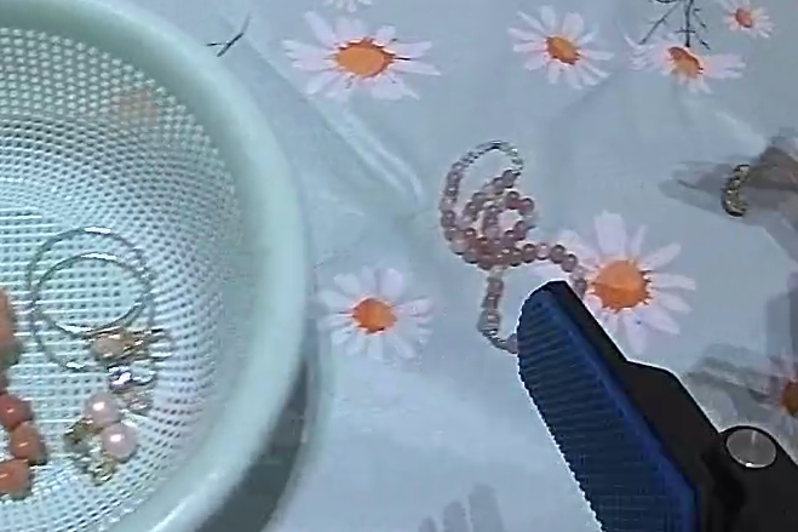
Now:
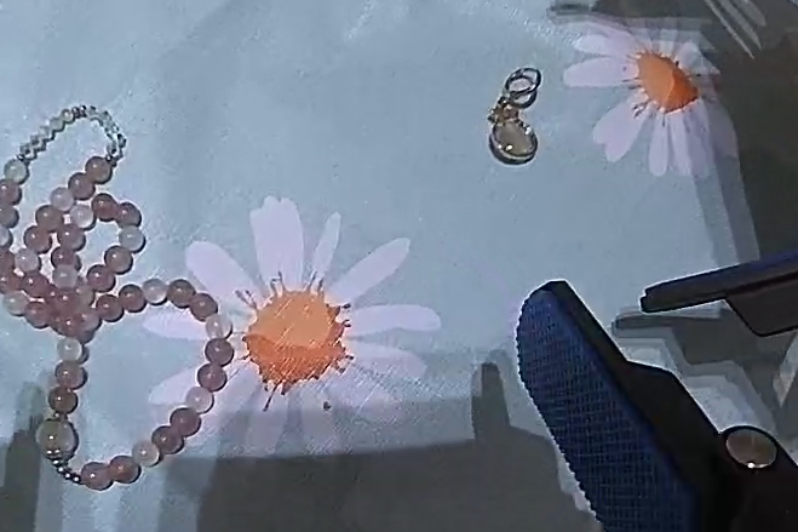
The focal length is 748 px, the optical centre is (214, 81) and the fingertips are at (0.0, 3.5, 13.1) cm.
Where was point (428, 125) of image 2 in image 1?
[689, 186]
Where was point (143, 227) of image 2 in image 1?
[536, 213]
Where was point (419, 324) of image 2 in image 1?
[686, 286]
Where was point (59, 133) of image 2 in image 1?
[484, 154]
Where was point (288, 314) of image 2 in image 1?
[617, 272]
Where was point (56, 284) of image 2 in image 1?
[484, 237]
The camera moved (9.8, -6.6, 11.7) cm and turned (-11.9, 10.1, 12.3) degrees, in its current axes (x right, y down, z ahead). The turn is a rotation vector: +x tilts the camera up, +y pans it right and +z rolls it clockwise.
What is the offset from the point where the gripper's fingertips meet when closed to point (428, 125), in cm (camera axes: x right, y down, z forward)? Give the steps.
In image 1: (689, 186)
Lens distortion: significant, but it mostly cancels in the depth
Without the rotation = (689, 186) rotated by (11.9, -10.1, -12.3) degrees = (518, -53)
Disparity in y = -53 - 125 = -178 px
Pixels from centre = -53 - 81 = -134 px
Depth = (focal length * move down - pixels from centre * move ahead) / disparity = (748 * (-6.6) - (-134) * 11.7) / (-178) = (-4936.8 - (-1567.8)) / (-178) = -3369 / (-178) = 18.9 cm
Right of the camera ≈ 5.6 cm
Down from the camera ≈ 1.1 cm
Offset = (right, down, depth) - fingertips = (5.6, 1.1, 18.9) - (0.0, 3.5, 13.1) = (5.6, -2.4, 5.8) cm
Between the fingers? no
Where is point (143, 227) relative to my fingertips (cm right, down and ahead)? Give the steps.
In image 1: (536, 213)
Lens distortion: too large to triangulate
Estimated depth ≈ 18.2 cm
Right of the camera = (x - centre x) * depth / focal length = (143 - 214) * 18.2 / 748 = -1.7 cm
Down from the camera = (y - centre y) * depth / focal length = (227 - 81) * 18.2 / 748 = 3.6 cm
Offset = (right, down, depth) - fingertips = (-1.7, 3.6, 18.2) - (0.0, 3.5, 13.1) = (-1.7, 0.1, 5.1) cm
Between the fingers? no
